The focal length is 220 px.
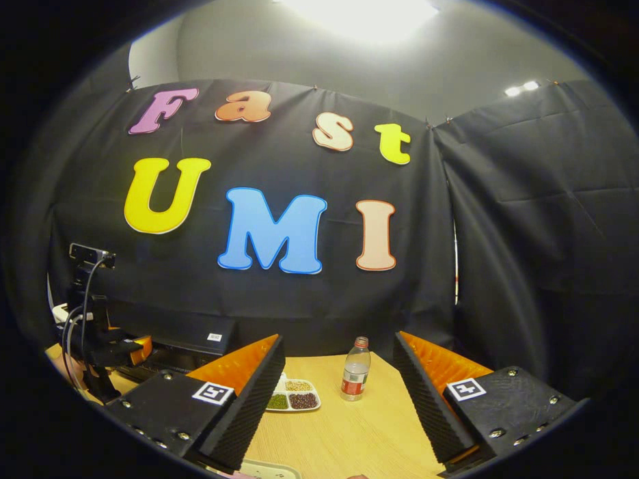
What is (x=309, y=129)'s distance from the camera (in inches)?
29.96

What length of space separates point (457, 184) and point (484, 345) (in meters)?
0.822

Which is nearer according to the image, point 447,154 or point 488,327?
point 488,327

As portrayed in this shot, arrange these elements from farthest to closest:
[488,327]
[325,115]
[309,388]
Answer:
[325,115] > [488,327] > [309,388]

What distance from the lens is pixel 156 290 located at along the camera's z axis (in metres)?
0.543

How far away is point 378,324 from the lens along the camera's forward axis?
0.752 metres

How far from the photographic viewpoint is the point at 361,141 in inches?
32.57

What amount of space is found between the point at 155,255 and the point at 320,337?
63.4cm

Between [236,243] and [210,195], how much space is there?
19.9 cm

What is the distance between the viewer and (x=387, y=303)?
77.0cm

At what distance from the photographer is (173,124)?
592 millimetres

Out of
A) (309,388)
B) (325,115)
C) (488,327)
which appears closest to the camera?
(309,388)

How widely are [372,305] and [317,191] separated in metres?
0.500

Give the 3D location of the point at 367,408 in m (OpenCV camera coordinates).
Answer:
(0.102, 0.448, 0.358)

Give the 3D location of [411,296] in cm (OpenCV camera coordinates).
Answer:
(37.1, 26.3, 80.4)

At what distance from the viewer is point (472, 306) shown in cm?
70.7

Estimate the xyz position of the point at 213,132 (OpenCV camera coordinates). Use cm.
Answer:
(-39.3, -44.1, 64.5)

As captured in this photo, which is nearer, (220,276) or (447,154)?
(220,276)

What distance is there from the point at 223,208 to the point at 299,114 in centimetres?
52.3

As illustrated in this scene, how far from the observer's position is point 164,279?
55.7cm

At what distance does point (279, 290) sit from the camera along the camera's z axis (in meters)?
0.667

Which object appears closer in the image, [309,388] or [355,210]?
[309,388]

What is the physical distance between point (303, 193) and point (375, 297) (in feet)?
1.616
